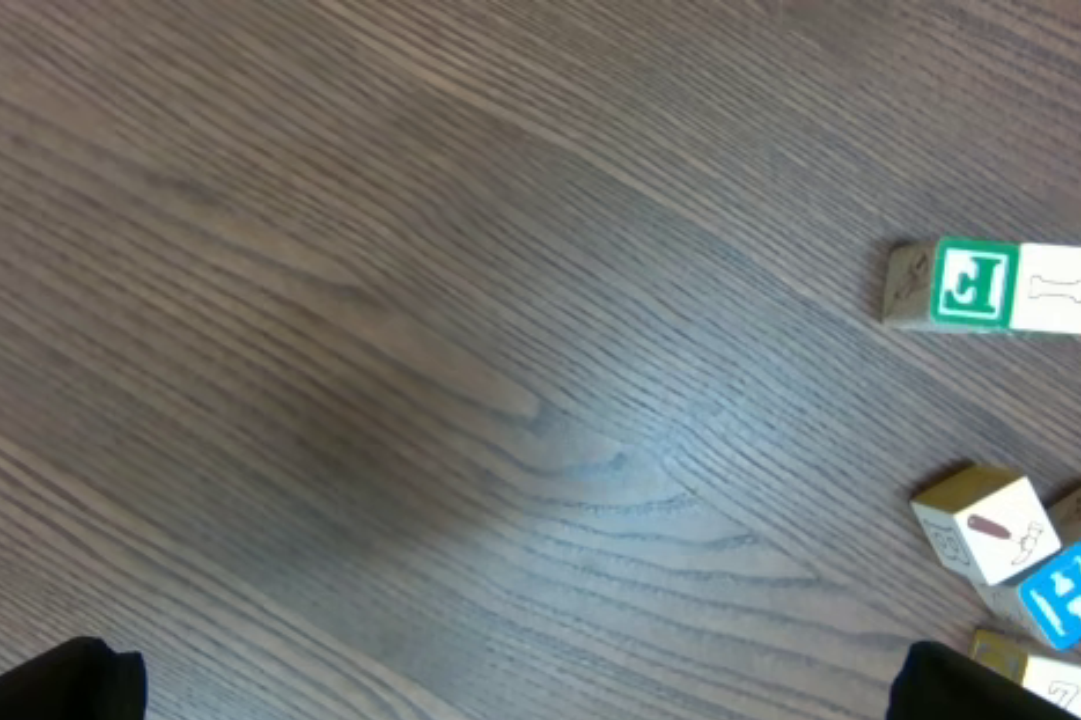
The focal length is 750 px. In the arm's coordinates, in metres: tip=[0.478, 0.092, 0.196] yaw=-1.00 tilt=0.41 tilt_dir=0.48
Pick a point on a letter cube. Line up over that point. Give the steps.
Letter cube: pixel (982, 512)
Where the gripper would land: (466, 482)
Error right in the picture ≈ 0.187 m
Error up in the picture ≈ -0.006 m
Picture right, in the arm's axes = (cos(yaw), sin(yaw)) = (cos(-1.00), sin(-1.00)) = (0.540, -0.841)
Picture up, in the arm's axes = (-sin(yaw), cos(yaw)) = (0.841, 0.540)
Move = error right * picture right + error up * picture up = 0.187 * (0.540, -0.841) + (-0.006) * (0.841, 0.540) = (0.096, -0.161) m
Target = tip + move = (0.478, 0.092) + (0.096, -0.161) = (0.574, -0.069) m
Distance to move = sqrt(0.096^2 + (-0.161)^2) = 0.187 m
Already lined up (within 0.02 m)? 0.187 >= 0.02, so no
